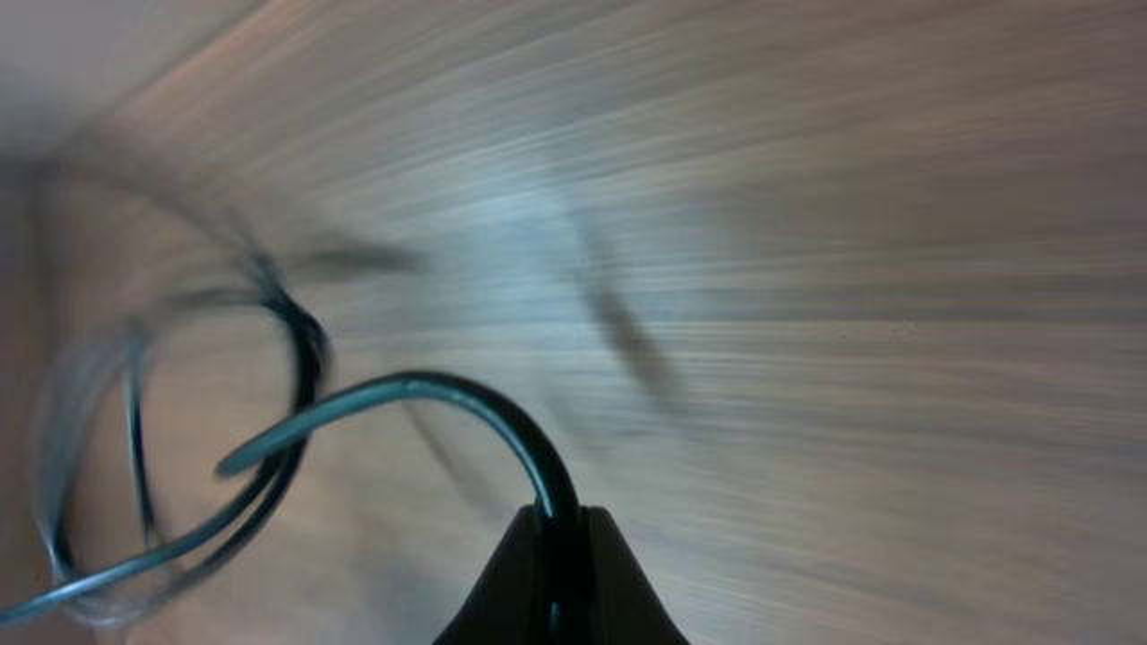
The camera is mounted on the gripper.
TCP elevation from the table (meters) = 0.149
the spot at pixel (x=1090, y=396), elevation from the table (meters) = 0.000
